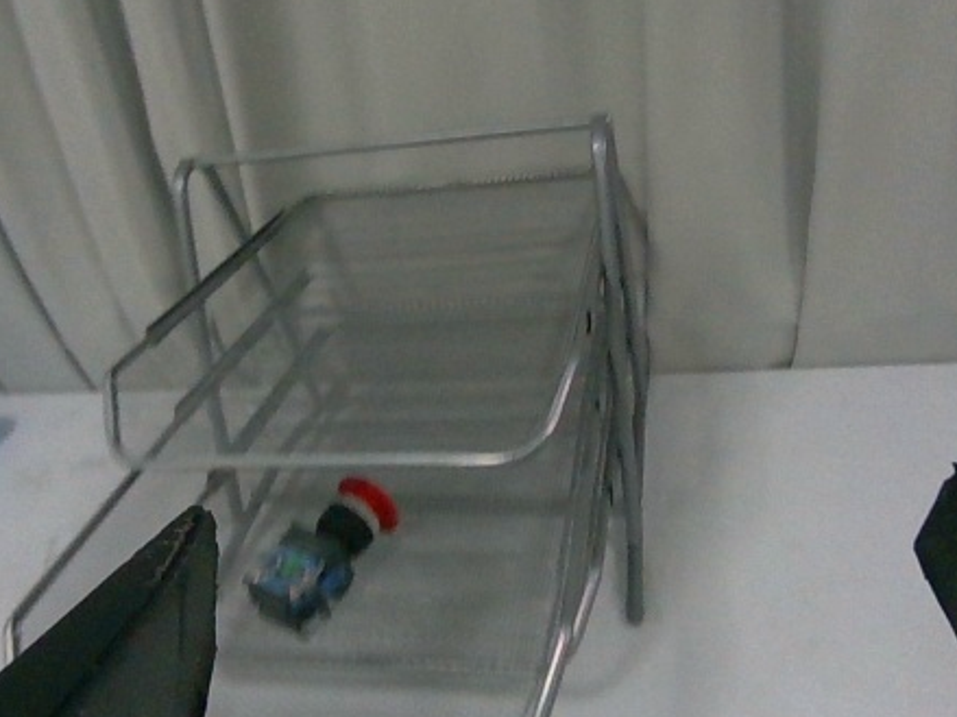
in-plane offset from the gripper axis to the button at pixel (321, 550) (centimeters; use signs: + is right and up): (-7.9, -23.6)
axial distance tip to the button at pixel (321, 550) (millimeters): 228
